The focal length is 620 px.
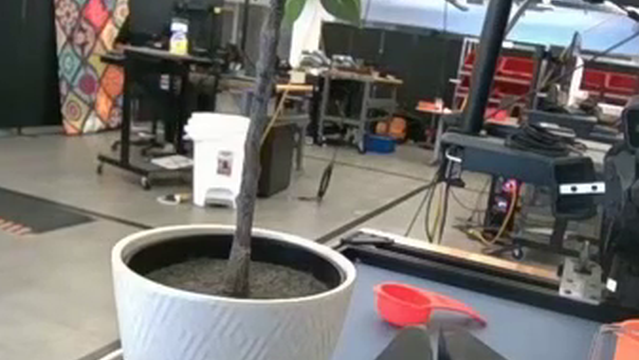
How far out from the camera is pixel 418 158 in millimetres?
6375

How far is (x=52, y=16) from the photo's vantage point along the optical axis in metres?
5.939

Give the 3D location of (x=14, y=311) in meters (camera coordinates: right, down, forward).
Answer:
(-1.171, 0.513, 2.441)

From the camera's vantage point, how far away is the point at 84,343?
2.245 metres

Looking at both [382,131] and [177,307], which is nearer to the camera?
[177,307]

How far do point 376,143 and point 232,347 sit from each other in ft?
19.850

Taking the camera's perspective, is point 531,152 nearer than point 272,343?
No

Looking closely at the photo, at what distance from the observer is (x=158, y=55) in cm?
460.3

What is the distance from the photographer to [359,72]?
595.3 cm

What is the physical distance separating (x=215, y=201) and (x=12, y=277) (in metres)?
1.765

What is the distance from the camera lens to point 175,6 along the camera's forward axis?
4.699m

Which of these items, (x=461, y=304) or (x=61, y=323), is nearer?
(x=461, y=304)

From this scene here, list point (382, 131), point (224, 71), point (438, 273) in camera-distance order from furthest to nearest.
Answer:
point (382, 131), point (224, 71), point (438, 273)

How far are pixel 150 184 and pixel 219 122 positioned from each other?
785 mm

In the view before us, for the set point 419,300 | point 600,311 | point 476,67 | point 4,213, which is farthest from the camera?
point 4,213

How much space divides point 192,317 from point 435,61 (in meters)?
5.905

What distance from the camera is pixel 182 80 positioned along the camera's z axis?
508.9cm

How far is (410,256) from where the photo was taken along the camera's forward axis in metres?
0.822

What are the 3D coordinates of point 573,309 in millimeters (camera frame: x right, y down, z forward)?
(308, 156, 706)

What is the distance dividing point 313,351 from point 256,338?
3.6cm

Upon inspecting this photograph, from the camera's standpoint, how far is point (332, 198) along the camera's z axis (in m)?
4.972

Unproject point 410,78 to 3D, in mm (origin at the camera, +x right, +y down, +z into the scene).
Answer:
(895, -974, 6040)

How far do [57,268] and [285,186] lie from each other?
2.442 metres
